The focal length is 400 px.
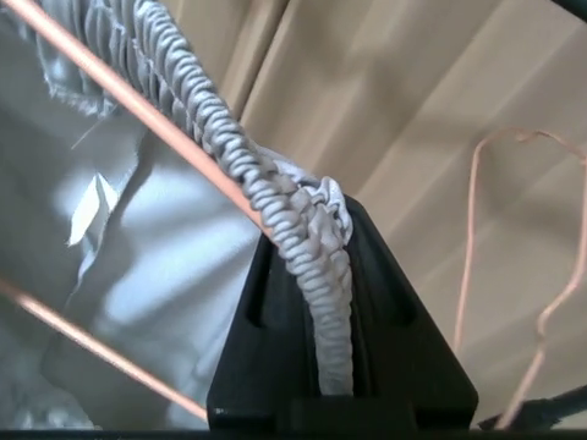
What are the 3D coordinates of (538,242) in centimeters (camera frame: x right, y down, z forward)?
(36.8, 3.4, 59.5)

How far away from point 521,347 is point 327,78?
0.568 metres

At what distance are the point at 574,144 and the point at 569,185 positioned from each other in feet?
0.184

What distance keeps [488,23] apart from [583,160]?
0.219 m

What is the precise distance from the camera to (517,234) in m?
0.607

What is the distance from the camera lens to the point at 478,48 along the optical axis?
530 mm

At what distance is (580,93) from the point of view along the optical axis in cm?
49.1

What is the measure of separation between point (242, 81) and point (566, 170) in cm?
54.1

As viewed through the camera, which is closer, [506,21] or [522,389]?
[506,21]

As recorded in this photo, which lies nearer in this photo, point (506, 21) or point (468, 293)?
point (506, 21)

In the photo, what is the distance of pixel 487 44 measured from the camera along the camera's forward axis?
52.2cm

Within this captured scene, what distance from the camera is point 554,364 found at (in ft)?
2.164

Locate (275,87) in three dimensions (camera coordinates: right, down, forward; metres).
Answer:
(-0.031, -0.235, 0.703)

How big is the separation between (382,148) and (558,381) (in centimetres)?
48.9

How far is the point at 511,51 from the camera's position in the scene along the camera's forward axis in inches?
20.09

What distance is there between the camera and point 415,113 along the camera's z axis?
61.0 cm

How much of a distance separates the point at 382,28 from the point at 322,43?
0.319ft

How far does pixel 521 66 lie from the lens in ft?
1.673

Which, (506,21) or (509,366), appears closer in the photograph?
(506,21)

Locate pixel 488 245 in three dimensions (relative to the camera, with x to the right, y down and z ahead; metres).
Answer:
(0.315, 0.041, 0.641)

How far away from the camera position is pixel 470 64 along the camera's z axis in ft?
1.782
